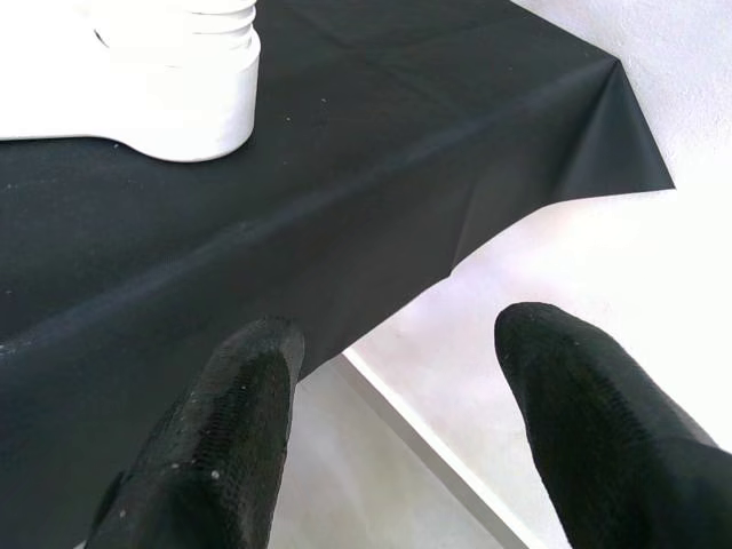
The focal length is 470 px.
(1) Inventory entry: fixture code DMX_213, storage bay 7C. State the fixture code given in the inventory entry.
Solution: DMX_213
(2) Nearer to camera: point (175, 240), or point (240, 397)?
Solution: point (240, 397)
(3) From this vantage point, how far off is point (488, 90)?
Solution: ~344 mm
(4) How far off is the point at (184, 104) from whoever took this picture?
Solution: ~213 mm
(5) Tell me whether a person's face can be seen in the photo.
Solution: No, there is no face in the photo.
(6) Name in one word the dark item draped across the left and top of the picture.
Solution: Tablecloth
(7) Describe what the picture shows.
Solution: Two dark gripper fingers reach in from the bottom, near a black-covered table with a stack of white objects at the upper left and pale surfaces beyond its edge.
